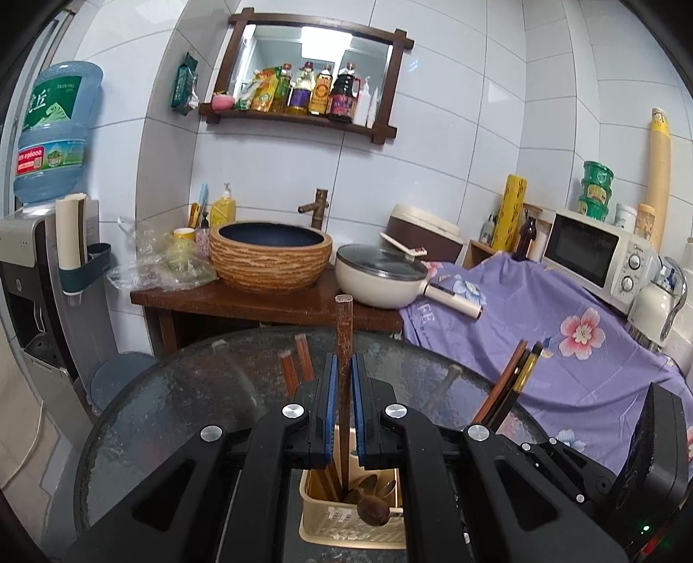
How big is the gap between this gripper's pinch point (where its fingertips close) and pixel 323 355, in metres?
0.41

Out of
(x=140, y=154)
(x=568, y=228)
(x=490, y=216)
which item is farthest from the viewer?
(x=490, y=216)

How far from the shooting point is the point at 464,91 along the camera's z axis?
2.878 ft

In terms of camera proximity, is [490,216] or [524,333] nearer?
[524,333]

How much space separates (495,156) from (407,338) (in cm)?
101.9

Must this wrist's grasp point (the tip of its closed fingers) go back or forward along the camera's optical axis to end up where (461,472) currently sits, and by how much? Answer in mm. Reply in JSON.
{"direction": "back", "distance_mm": 69}

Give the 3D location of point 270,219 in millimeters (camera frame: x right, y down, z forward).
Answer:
(-305, -289, 1013)

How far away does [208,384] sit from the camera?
386 mm

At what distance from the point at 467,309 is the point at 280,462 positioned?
0.72m

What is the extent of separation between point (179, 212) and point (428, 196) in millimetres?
1035

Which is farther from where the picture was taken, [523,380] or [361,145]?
[361,145]

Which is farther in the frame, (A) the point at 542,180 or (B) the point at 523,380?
(A) the point at 542,180

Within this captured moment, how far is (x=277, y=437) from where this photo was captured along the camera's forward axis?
6.9 cm

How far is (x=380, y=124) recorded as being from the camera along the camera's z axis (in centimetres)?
88.2

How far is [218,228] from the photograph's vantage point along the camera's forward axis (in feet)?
2.49

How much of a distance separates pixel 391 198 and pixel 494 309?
2.004 feet

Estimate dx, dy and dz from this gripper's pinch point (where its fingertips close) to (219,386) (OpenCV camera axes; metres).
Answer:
(-0.214, 0.126, 0.262)

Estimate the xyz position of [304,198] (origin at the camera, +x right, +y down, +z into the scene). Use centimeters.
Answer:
(-16.5, -36.8, 100.4)

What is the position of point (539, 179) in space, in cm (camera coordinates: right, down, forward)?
(91.1, -52.6, 91.8)

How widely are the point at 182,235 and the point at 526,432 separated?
1117mm

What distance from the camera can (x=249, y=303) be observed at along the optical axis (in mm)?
658

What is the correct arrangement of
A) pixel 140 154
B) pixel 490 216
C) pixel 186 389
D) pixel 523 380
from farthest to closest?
pixel 490 216
pixel 140 154
pixel 186 389
pixel 523 380

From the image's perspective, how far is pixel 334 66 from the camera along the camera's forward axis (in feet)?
2.50

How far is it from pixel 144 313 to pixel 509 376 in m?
0.91

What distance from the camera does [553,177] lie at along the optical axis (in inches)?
32.82

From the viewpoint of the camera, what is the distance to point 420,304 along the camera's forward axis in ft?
2.56

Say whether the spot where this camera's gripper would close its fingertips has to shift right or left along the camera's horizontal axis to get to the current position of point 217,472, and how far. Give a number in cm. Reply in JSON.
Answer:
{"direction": "left", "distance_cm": 3.6}
